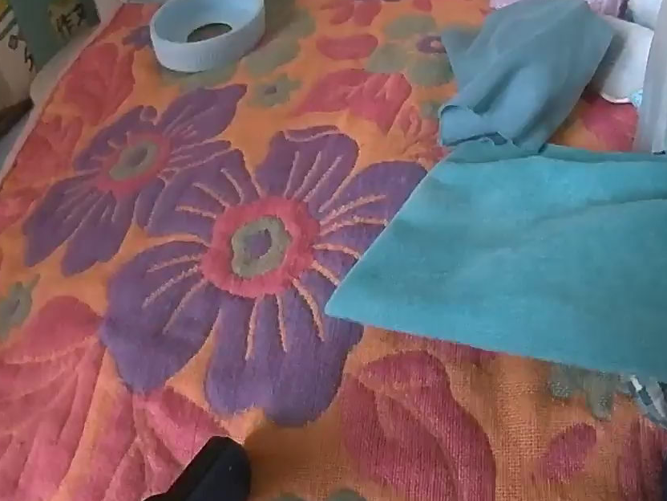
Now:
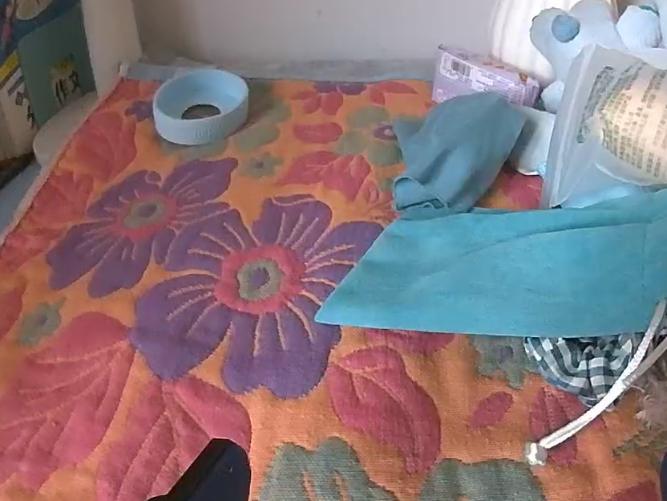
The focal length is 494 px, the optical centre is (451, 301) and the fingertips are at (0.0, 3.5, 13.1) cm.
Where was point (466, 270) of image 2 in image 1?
[542, 255]
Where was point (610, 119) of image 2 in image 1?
out of view
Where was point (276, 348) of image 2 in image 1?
[275, 349]
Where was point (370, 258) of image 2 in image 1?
[406, 218]
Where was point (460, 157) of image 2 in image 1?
[530, 79]
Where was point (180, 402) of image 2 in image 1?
[154, 426]
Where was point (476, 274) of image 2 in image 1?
[558, 265]
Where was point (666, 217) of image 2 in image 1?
out of view
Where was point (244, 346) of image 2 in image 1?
[235, 345]
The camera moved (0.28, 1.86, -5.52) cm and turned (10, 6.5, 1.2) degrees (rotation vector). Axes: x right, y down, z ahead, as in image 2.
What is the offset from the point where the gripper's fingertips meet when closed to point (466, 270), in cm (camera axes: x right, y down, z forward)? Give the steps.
In image 1: (542, 255)
Lens distortion: small
Corrected for the turn = (542, 255) rotated by (-10, -6.5, -1.2) degrees = (485, 340)
Shift in y = 340 - 270 = 70 px
Pixels from centre = 340 - 301 = 39 px
Depth = (focal length * move down - pixels from centre * move ahead) / shift = (494 * 1.86 - 39 * (-5.52)) / 70 = (918.84 - (-215.28)) / 70 = 1134.12 / 70 = 16.2 cm
Right of the camera = (x - centre x) * depth / focal length = (466 - 451) * 16.2 / 494 = 0.5 cm
Down from the camera = (y - centre y) * depth / focal length = (270 - 301) * 16.2 / 494 = -1.0 cm
From the fingertips = (right, down, depth) - fingertips = (0.5, -1.0, 16.2) - (0.0, 3.5, 13.1) = (0.5, -4.5, 3.1) cm
Is that point where the fingertips would close? no
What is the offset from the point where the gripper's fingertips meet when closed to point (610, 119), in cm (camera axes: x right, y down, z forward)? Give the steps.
In image 1: out of view, so can't triangulate
Depth by eye: about 17.2 cm
Right of the camera: about 6.0 cm
Down from the camera: about -6.9 cm
From the fingertips = (right, down, depth) - fingertips = (6.0, -6.9, 17.2) - (0.0, 3.5, 13.1) = (6.0, -10.4, 4.1) cm
Is that point where the fingertips would close? no
